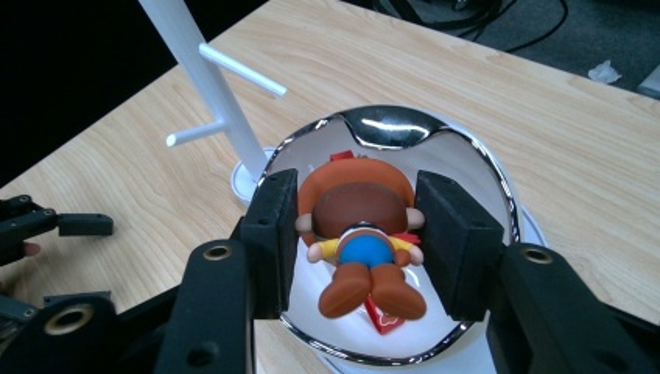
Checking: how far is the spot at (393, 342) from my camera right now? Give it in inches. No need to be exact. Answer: 6 inches.
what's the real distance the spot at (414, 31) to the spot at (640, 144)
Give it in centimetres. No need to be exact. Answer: 24 centimetres.
